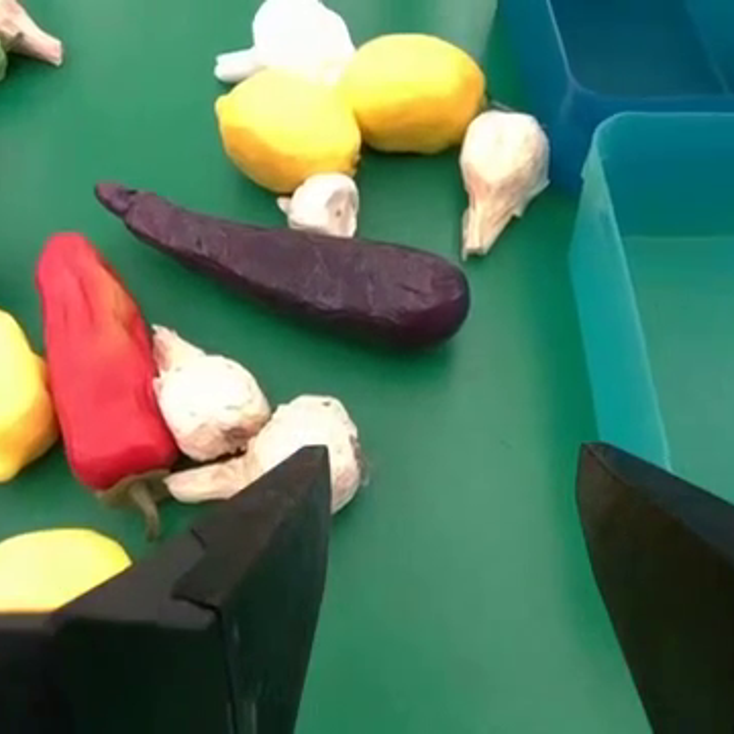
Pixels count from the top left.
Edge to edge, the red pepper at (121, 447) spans three centimetres.
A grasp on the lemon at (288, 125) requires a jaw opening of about six centimetres.
